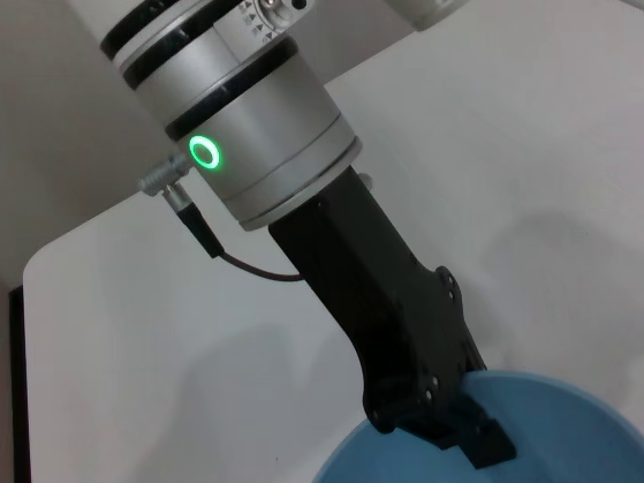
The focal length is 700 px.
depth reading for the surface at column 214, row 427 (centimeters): 45.2
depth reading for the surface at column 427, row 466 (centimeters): 35.8
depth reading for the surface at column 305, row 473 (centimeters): 40.5
